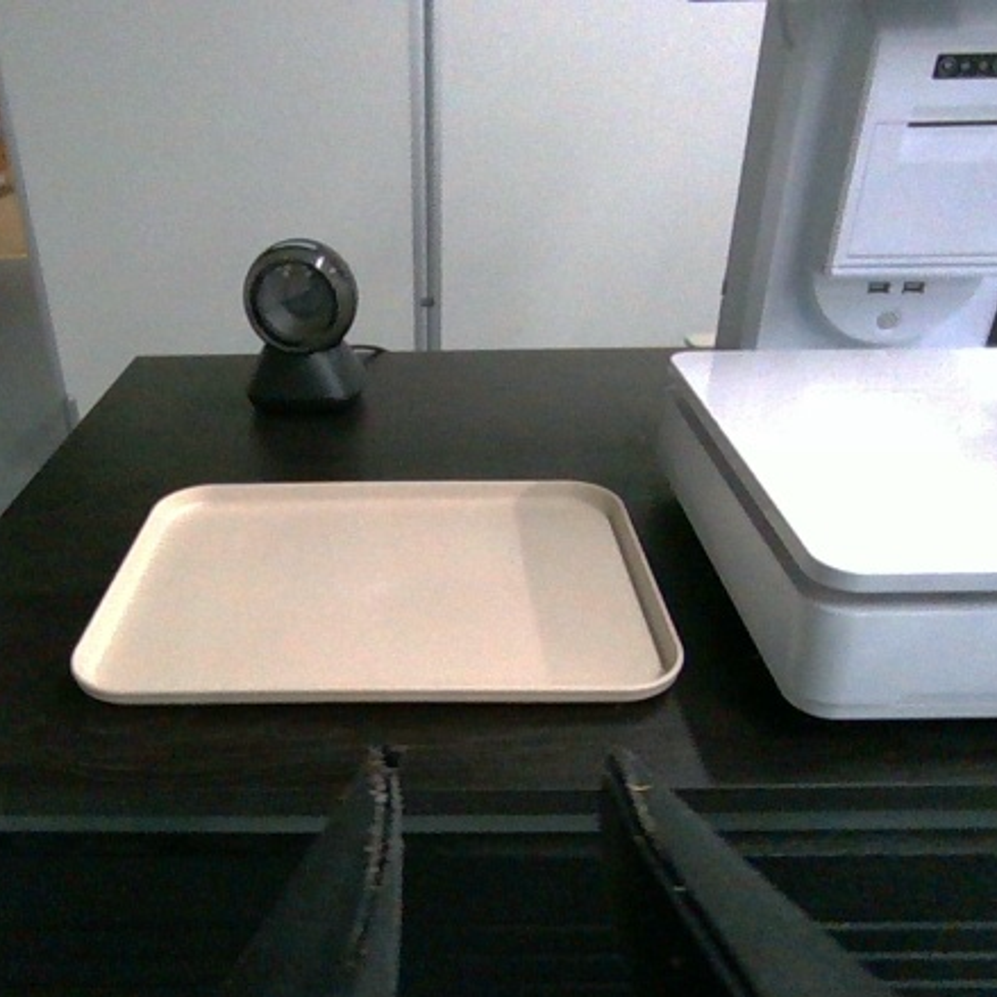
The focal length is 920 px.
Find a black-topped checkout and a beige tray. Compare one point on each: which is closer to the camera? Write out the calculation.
Black-topped checkout: at (46, 861), depth ≈ 40.9 cm
Beige tray: at (409, 589), depth ≈ 52.2 cm
Depths: 40.9 < 52.2
Closer to the camera: black-topped checkout
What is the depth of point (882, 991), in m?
0.063
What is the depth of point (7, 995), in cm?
44.9
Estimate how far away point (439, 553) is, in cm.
55.4
